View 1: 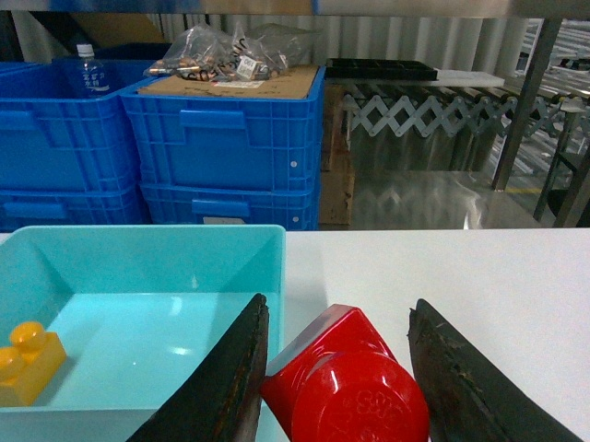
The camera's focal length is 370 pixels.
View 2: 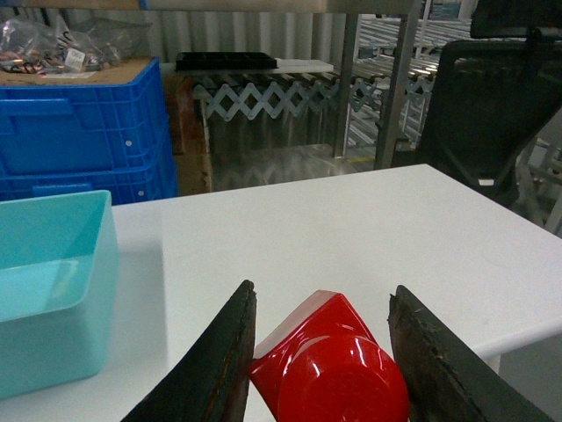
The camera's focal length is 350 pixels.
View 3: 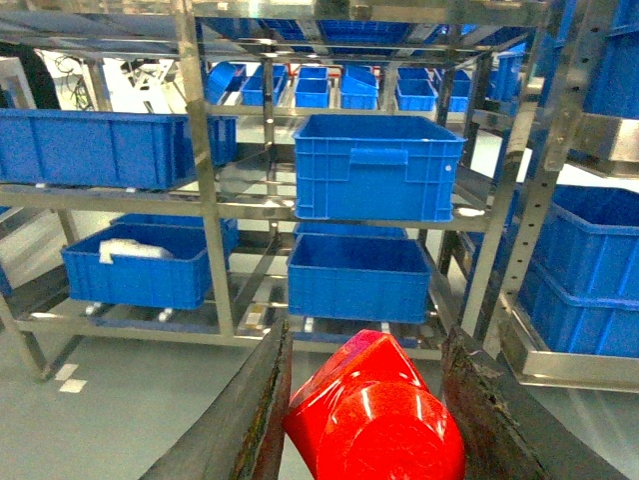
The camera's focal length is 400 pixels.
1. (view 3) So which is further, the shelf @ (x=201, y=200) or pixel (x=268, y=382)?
It's the shelf @ (x=201, y=200).
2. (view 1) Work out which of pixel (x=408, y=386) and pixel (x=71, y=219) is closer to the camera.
Pixel (x=408, y=386) sits closer.
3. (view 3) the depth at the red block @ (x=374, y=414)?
It's roughly 7.3 cm from the lens.
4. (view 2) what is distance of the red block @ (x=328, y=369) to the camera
About 7.2 cm.
